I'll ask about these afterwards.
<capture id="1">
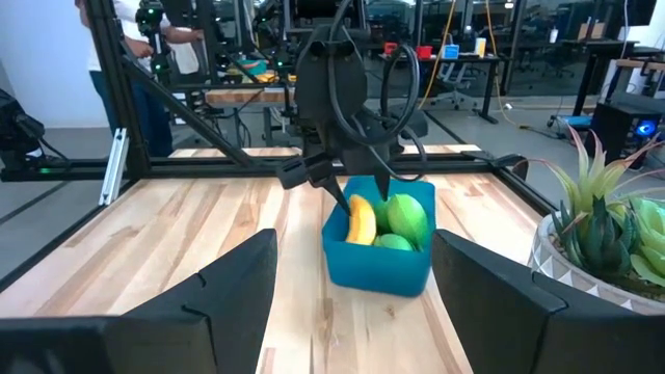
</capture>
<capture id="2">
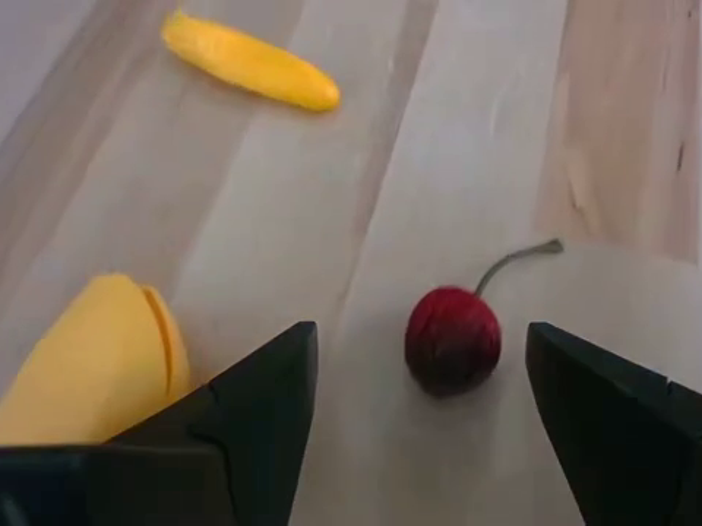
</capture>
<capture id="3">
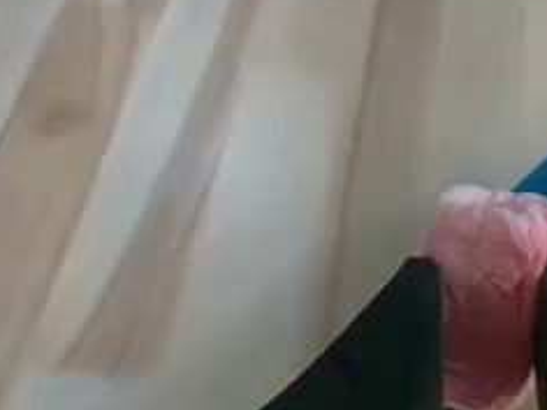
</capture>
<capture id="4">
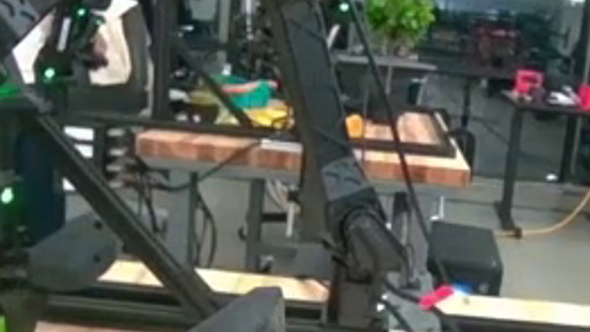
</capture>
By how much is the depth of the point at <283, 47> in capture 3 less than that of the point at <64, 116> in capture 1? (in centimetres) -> 319.7
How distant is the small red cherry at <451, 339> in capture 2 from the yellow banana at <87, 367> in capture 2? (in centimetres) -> 7.3
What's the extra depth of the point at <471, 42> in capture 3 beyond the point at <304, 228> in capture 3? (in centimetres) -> 5.7
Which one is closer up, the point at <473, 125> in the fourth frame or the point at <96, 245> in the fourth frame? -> point at <96, 245> in the fourth frame
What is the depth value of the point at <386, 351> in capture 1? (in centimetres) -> 31.2
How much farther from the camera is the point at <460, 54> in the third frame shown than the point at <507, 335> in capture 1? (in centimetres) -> 29.0
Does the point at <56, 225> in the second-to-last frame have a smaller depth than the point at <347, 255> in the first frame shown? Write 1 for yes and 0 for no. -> 1
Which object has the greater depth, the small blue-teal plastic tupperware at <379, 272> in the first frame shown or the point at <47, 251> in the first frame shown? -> point at <47, 251> in the first frame shown
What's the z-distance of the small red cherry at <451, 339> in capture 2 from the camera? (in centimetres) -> 10.4
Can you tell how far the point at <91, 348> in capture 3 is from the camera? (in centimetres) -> 28.1
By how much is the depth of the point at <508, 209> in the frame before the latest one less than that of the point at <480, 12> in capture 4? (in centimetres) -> 408.0
